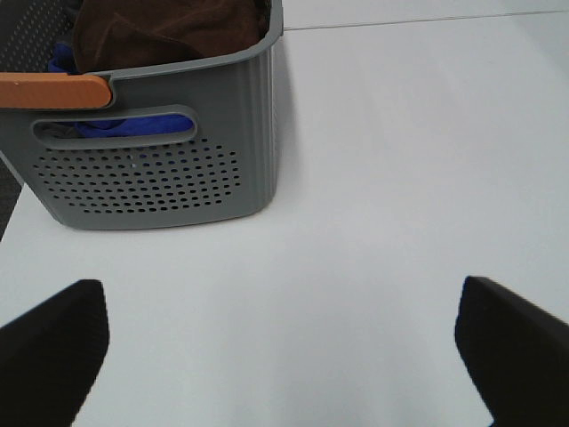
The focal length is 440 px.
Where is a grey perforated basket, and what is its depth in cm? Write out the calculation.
Position in the image: (210, 173)
Endpoints: (37, 197), (273, 102)
Span in the image = sqrt((273 - 37)^2 + (197 - 102)^2) = 254 px
Physical span: about 23.2 cm
Depth = focal length * physical span / span in the image = 440 * 23.2 / 254 = 40.2 cm
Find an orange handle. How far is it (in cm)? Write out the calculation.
Position in the image: (46, 91)
Endpoints: (56, 73), (56, 108)
Span in the image = 108 - 73 = 35 px
Physical span: about 2.4 cm
Depth = focal length * physical span / span in the image = 440 * 2.4 / 35 = 30.2 cm
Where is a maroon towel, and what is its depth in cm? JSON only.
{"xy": [119, 33], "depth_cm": 44.8}
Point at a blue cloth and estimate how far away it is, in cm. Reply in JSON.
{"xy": [171, 124], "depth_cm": 33.9}
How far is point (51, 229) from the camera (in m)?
0.454
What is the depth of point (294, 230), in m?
0.442
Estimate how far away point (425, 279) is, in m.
0.400
